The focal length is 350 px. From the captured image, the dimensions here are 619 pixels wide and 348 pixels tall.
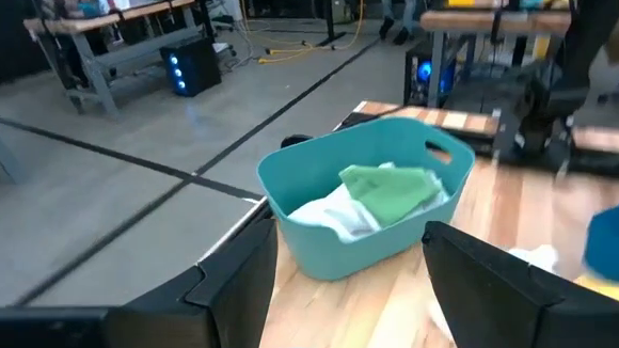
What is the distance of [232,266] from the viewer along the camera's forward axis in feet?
0.239

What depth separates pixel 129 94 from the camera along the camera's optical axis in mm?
3771

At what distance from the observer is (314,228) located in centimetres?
38.4

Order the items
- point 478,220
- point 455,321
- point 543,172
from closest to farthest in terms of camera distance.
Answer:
point 455,321 → point 478,220 → point 543,172

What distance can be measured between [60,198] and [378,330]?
2.556 meters

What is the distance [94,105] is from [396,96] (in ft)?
9.918

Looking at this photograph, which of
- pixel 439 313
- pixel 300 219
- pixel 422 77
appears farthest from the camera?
pixel 422 77

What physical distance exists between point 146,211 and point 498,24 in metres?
2.100

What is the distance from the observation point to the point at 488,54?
2.617m

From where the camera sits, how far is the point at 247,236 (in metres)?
0.091

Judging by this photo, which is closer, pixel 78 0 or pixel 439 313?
pixel 439 313

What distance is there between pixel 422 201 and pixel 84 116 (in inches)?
148.75

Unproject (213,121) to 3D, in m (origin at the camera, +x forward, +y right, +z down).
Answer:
(3.004, -0.817, -0.453)

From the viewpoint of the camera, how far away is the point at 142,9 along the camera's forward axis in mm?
2916

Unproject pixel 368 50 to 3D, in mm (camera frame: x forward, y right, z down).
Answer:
(4147, 718, -1488)

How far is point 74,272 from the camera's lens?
1737mm

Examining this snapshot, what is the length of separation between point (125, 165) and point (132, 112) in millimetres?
1029

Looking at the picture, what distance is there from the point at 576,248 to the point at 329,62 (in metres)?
3.764

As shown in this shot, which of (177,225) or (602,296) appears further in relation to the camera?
(177,225)

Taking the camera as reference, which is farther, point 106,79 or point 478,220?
point 106,79

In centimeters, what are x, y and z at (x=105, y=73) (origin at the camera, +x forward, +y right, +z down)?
(313.6, -182.1, -89.9)

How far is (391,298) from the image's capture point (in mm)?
425

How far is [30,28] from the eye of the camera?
9.037 feet
